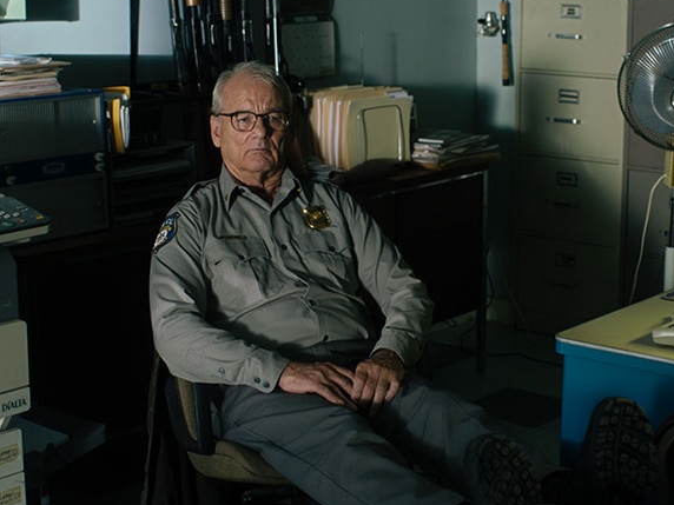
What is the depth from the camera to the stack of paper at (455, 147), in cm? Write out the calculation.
Edges: (411, 159), (491, 137)
Actual size across the view ≈ 30.8 cm
Size in the image = √((491 - 411)² + (159 - 137)²) = 83 px
Focal length ≈ 1190 px
Depth = focal length × actual size / size in the image = 1190 × 30.8 / 83 = 441.6 cm
